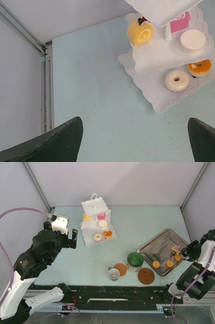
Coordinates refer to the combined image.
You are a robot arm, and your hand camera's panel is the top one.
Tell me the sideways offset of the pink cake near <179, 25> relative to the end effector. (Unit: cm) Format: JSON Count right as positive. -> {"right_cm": 11.2}
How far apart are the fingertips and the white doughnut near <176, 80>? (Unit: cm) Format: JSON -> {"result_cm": 41.6}
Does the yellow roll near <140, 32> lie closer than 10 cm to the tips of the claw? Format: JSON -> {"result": false}
